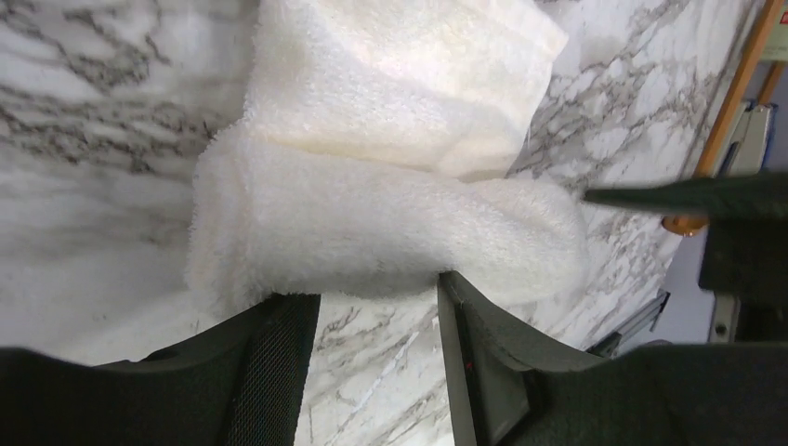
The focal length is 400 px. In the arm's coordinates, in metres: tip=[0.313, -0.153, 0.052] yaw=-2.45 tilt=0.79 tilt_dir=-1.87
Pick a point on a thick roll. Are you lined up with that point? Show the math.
Thick roll: at (372, 232)
Spot straight below the gripper: (378, 278)
Offset right in the image: about -0.010 m
Offset up in the image: about 0.027 m
Image right, in the arm's axes = (cos(yaw), sin(yaw)) = (cos(-2.45), sin(-2.45)) = (-0.770, -0.638)
Image up, in the arm's axes = (-sin(yaw), cos(yaw)) = (0.638, -0.770)
Move = offset right * image right + offset up * image up = -0.010 * (-0.770, -0.638) + 0.027 * (0.638, -0.770) = (0.025, -0.014) m
Goal = tip + move = (0.313, -0.153) + (0.025, -0.014) = (0.338, -0.167) m
Distance to move = sqrt(0.025^2 + (-0.014)^2) = 0.029 m
Lined up (within 0.02 m)? 0.029 >= 0.02, so no
